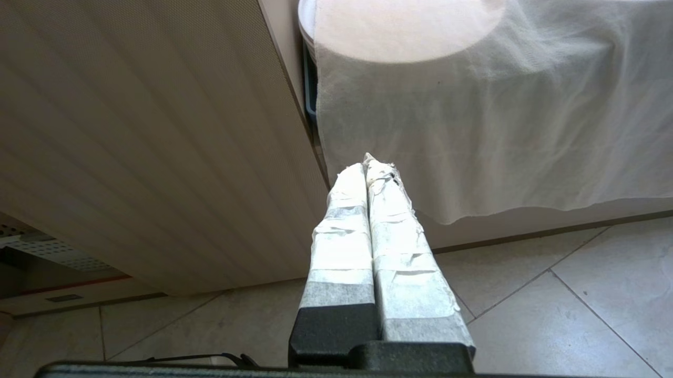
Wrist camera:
Estimate the camera's range to the spot at pixel (266, 271). In mm, please. Answer in JSON.
Answer: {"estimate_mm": 666}
Seen from the camera, which is farther off, the spot at pixel (248, 165) or the spot at pixel (420, 192)? Answer in JSON.
Answer: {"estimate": "spot at pixel (420, 192)"}
Depth of the spot at pixel (244, 192) from the viewer? In mm, please. Answer in JSON.
Answer: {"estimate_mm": 441}
How much distance separates the camera from the spot at pixel (418, 74)? In mm, please. Answer in JSON.
Answer: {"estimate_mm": 351}
